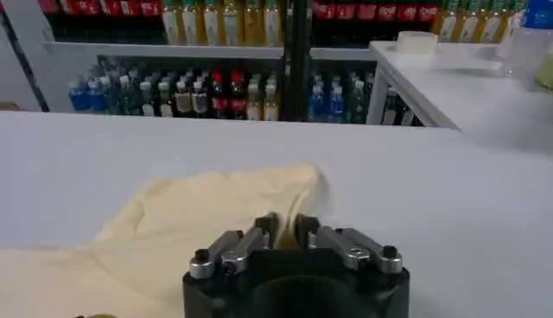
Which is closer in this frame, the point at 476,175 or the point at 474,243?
the point at 474,243

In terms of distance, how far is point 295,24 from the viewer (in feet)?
2.99

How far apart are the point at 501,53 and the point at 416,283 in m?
0.66

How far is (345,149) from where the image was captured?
281 mm

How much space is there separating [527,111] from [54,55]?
1439 mm

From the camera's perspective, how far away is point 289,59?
3.245ft

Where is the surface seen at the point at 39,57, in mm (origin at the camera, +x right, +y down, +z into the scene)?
(-906, -402, 1066)

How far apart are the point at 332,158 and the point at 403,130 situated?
10.3 centimetres

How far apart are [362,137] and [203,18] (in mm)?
920

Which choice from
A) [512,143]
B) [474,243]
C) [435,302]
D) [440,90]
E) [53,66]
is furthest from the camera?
[53,66]

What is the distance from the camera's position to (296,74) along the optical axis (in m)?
1.03

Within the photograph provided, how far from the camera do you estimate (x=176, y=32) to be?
1010mm

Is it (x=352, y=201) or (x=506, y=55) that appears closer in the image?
(x=352, y=201)

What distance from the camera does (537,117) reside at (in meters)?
0.35

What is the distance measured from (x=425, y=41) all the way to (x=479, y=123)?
39.3 centimetres

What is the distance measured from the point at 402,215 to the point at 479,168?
11.2 centimetres

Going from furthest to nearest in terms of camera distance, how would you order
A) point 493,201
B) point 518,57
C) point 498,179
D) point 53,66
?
point 53,66 → point 518,57 → point 498,179 → point 493,201

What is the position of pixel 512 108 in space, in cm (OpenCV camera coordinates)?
(30.8, -7.4, 37.4)

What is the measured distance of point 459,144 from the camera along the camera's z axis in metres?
0.29

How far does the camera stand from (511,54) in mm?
559

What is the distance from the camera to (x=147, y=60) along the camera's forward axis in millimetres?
1102

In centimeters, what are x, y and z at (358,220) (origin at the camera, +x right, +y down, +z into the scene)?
(5.7, 4.1, 20.8)
